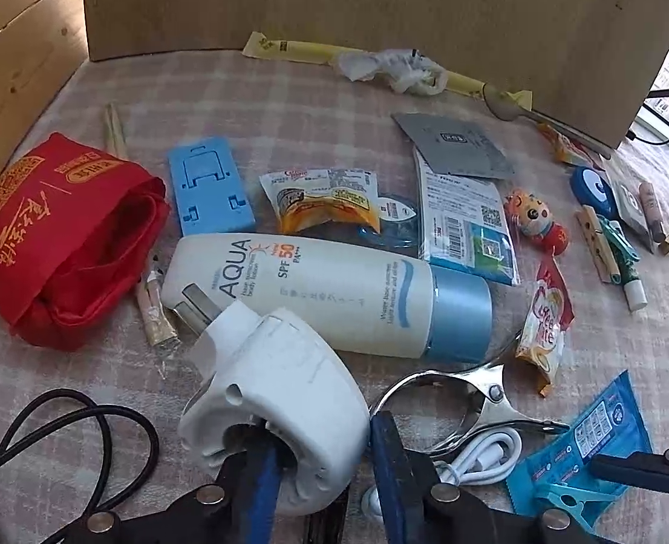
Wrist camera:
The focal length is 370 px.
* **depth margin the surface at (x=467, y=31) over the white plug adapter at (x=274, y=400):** 16 centimeters
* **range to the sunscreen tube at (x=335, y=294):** 14 centimeters
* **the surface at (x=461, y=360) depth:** 15 centimeters
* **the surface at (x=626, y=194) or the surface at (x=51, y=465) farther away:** the surface at (x=626, y=194)
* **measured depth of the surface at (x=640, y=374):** 18 centimeters
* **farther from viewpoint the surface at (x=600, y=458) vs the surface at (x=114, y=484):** the surface at (x=600, y=458)
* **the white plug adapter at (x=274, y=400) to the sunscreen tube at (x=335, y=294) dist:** 6 centimeters
